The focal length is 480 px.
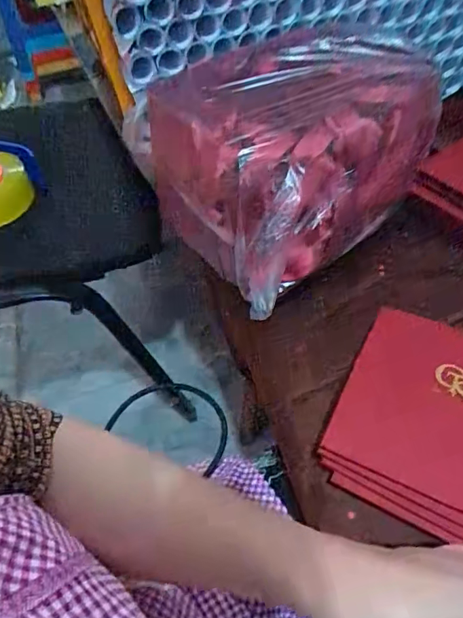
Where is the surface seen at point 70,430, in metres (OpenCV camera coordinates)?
(-0.105, 0.079, 0.309)

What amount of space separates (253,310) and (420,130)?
24.4 centimetres

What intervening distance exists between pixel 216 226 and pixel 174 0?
0.23m

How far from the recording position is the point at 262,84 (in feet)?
1.41

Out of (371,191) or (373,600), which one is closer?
(373,600)

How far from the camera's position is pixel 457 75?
629 millimetres

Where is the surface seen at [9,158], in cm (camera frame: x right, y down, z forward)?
(-33.4, -22.6, 71.5)

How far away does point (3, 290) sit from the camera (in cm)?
64.2

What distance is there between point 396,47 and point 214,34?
0.18 m

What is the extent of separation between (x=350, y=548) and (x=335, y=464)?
0.09m

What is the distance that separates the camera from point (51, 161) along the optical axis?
0.71 metres

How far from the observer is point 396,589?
228mm

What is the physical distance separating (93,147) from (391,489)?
1.773 feet

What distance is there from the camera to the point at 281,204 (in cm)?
36.3

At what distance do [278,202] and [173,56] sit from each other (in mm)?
250

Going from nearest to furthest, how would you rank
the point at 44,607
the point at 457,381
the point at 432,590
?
the point at 44,607, the point at 432,590, the point at 457,381

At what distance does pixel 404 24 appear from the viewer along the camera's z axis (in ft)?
1.82

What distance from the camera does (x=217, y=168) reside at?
1.305 ft

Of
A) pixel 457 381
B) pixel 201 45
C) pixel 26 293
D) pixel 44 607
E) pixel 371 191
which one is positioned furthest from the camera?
pixel 26 293

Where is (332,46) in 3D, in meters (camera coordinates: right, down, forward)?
(0.094, -0.242, 0.439)

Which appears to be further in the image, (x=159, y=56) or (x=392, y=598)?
(x=159, y=56)

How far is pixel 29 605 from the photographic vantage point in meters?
0.19

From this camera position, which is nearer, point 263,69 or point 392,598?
point 392,598
